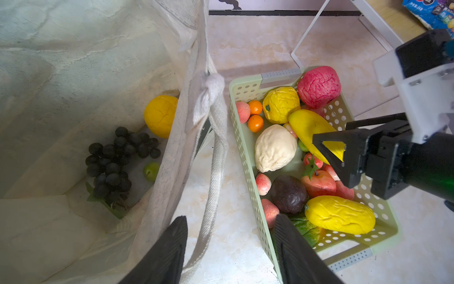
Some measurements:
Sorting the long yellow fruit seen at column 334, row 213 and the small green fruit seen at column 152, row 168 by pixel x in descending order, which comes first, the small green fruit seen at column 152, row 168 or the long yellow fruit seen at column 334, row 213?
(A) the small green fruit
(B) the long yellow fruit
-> B
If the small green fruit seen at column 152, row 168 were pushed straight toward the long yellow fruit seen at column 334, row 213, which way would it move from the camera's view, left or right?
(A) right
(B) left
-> A
